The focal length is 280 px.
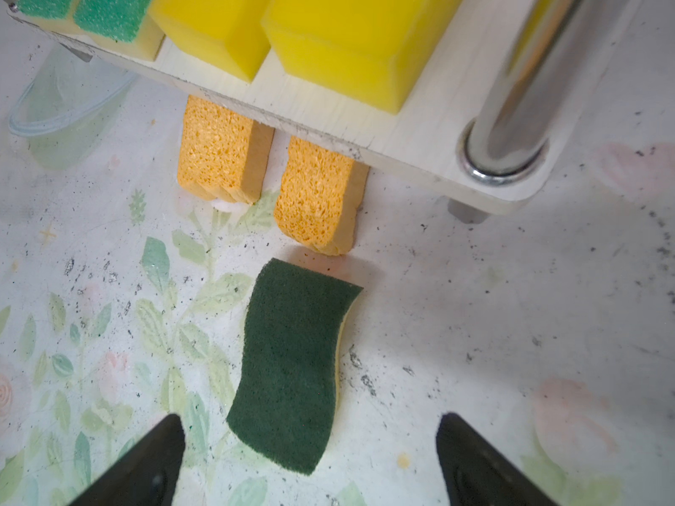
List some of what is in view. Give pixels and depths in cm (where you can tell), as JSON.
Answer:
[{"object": "clear tub", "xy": [62, 114]}, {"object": "loose scourer", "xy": [294, 363], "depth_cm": 17.4}]

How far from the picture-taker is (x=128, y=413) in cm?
22.4

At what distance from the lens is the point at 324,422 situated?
0.166 m

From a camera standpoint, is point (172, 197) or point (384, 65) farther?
point (172, 197)

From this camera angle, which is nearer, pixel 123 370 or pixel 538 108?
pixel 538 108

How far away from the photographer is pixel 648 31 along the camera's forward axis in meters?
0.180

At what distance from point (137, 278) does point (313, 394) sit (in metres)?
0.198

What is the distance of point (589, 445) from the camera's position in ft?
0.492

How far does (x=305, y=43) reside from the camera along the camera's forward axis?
0.127m

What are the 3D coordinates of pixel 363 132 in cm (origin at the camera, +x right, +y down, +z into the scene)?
(1.1, -5.4, 14.1)

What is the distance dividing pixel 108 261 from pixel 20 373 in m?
0.162

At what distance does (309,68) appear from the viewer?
0.143 metres

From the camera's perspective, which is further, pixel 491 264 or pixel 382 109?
pixel 491 264

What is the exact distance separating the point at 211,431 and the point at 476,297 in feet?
0.684

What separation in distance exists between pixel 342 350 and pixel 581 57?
168 mm

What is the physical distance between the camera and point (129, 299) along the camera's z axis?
0.246m

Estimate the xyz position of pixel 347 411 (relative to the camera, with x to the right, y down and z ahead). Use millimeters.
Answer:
(6, 99, 184)

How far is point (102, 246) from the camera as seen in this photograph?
26.7cm
